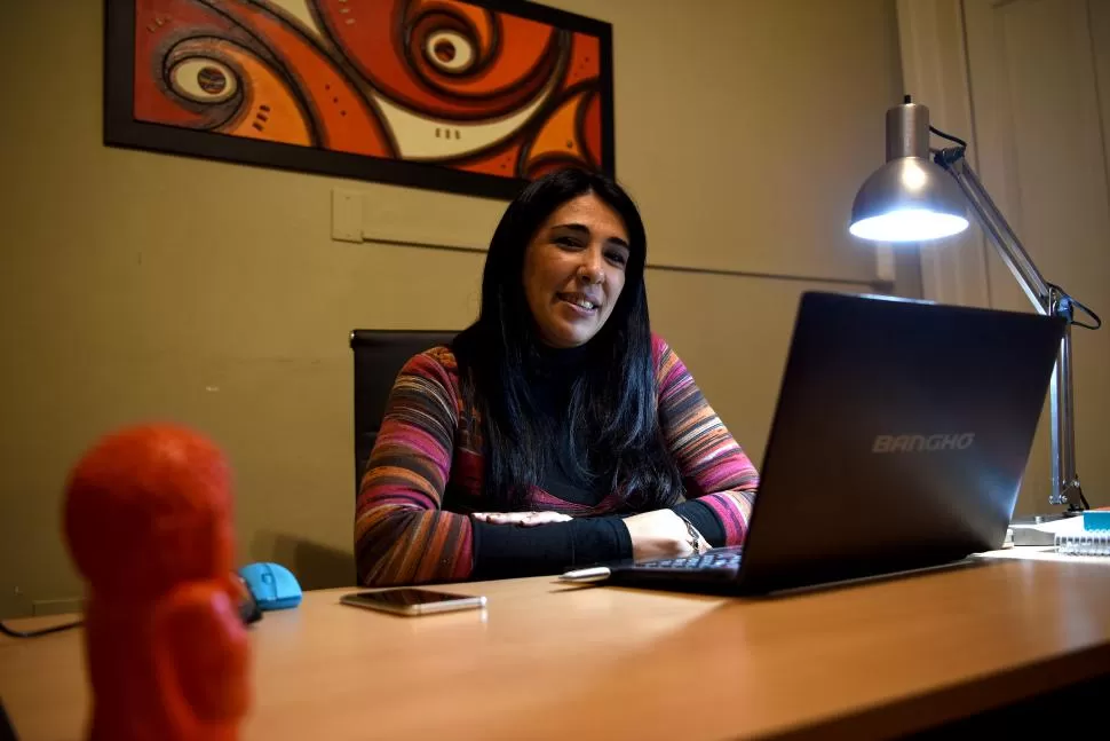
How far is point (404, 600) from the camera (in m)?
0.731
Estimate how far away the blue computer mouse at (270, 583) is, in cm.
78.3
